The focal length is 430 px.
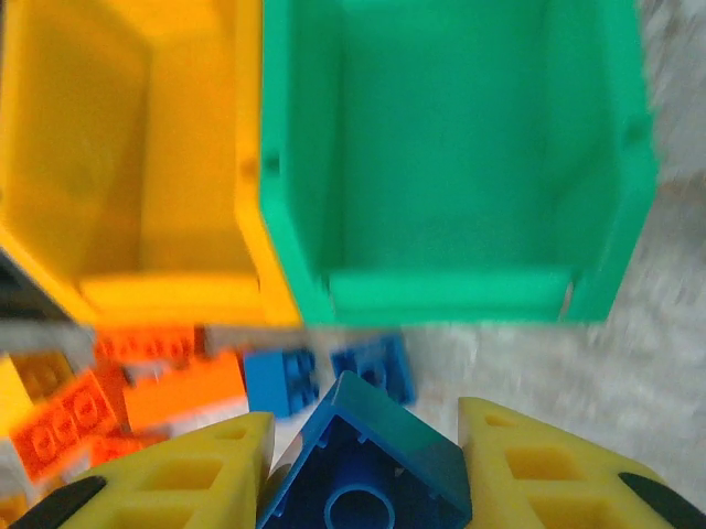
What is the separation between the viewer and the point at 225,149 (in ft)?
0.785

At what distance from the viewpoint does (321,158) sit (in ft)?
0.603

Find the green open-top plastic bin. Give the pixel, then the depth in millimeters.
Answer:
[463, 295], 165 millimeters

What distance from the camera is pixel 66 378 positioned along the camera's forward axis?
0.247 meters

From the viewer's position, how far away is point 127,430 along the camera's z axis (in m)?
0.226

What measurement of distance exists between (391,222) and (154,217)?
0.446ft

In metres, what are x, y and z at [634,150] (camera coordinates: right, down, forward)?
(0.080, -0.033, 0.122)

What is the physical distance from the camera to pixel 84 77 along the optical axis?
0.212 m

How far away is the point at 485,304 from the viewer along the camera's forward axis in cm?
16.6

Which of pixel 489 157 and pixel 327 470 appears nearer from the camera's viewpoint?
pixel 327 470

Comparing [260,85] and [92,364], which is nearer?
[260,85]

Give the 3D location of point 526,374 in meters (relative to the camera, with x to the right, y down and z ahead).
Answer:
(0.078, 0.050, 0.195)

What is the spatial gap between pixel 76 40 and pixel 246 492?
0.236 metres

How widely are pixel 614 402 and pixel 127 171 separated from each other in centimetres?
26.9

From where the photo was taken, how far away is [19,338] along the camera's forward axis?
26.5 centimetres

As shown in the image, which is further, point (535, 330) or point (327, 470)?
point (535, 330)

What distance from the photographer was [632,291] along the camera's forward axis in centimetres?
18.8

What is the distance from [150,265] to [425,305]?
6.33 inches
